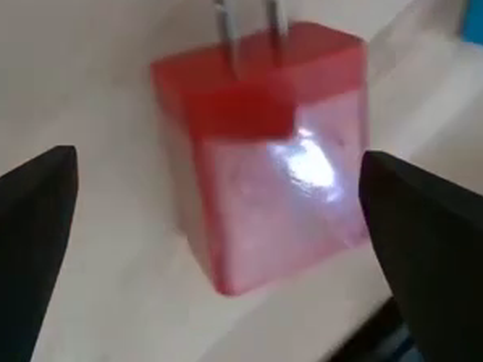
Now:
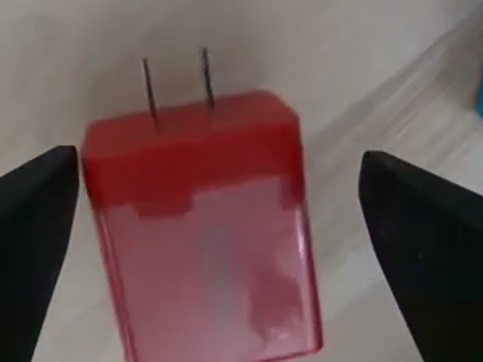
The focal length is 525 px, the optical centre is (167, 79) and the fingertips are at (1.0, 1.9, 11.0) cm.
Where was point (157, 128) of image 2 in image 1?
[226, 61]
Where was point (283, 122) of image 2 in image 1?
[348, 48]
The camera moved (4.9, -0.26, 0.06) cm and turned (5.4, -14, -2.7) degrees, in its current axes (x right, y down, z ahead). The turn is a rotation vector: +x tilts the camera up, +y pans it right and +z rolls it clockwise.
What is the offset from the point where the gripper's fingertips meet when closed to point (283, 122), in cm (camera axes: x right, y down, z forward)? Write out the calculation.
Same point in image 1: (348, 48)
Lens distortion: small
With the camera's turn undone = (348, 48) rotated by (-5.4, 14, 2.7) degrees = (508, 110)
Parallax in x = 508 - 283 = 225 px
Pixels from centre = 508 - 167 = 341 px
Depth = (focal length * move right - pixels from centre * move ahead) / parallax = (525 * 4.9 - 341 * 0.06) / 225 = (2572.5 - 20.46) / 225 = 2552.04 / 225 = 11.3 cm
Right of the camera = (x - centre x) * depth / focal length = (283 - 167) * 11.3 / 525 = 2.5 cm
Down from the camera = (y - centre y) * depth / focal length = (122 - 79) * 11.3 / 525 = 0.9 cm
From the fingertips = (right, down, depth) - fingertips = (2.5, 0.9, 11.3) - (1.0, 1.9, 11.0) = (1.5, -1.0, 0.3) cm
If I closed now, would that point be between the fingertips? maybe
